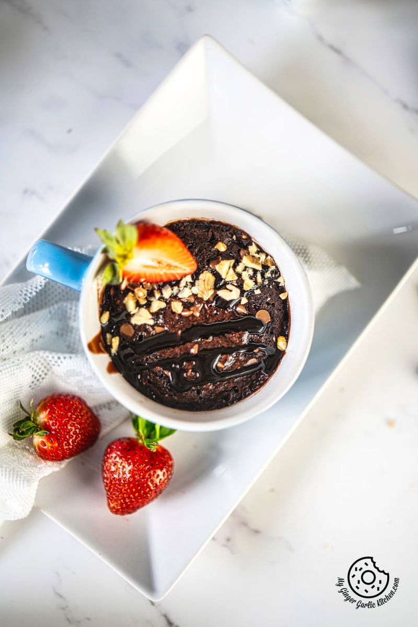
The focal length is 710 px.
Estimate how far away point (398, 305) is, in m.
0.37
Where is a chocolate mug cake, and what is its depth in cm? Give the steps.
Pixel: (199, 320)
Opposite edges: (126, 378), (274, 261)
Apparent span = sqrt((274 - 126)**2 + (378 - 261)**2) = 189 px
Physical span ~ 8.4 cm
Distance = focal length * physical span / apparent span = 710 * 8.4 / 189 = 31.6 cm
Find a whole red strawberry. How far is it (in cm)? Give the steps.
Pixel: (137, 468)
Opposite edges: (116, 513), (155, 424)
Apparent span = sqrt((155 - 116)**2 + (513 - 424)**2) = 97 px
Physical span ~ 4.6 cm
Distance = focal length * physical span / apparent span = 710 * 4.6 / 97 = 33.7 cm
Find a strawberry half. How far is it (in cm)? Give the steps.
Pixel: (144, 254)
Opposite edges: (104, 248), (195, 261)
Apparent span = sqrt((195 - 104)**2 + (261 - 248)**2) = 92 px
Physical span ~ 3.8 cm
Distance = focal length * physical span / apparent span = 710 * 3.8 / 92 = 29.3 cm
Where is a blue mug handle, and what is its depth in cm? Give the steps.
Pixel: (58, 264)
Opposite edges: (28, 252), (85, 274)
Apparent span = sqrt((85 - 28)**2 + (274 - 252)**2) = 61 px
Physical span ~ 2.5 cm
Distance = focal length * physical span / apparent span = 710 * 2.5 / 61 = 29.1 cm
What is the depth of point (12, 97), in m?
0.37
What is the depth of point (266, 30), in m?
0.37
